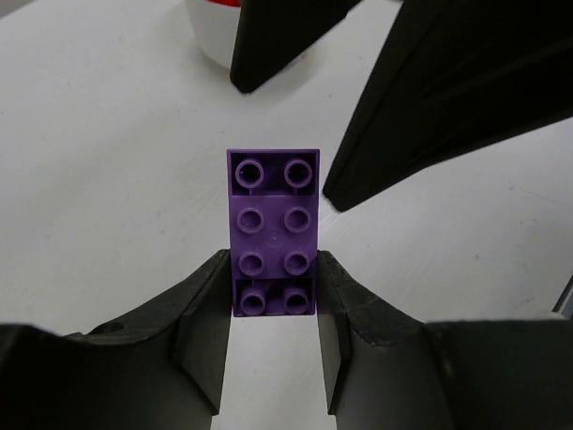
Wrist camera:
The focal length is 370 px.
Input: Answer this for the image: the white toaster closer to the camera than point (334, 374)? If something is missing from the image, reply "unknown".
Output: unknown
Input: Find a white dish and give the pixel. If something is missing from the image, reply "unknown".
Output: (205, 39)
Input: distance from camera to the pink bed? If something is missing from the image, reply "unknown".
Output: unknown
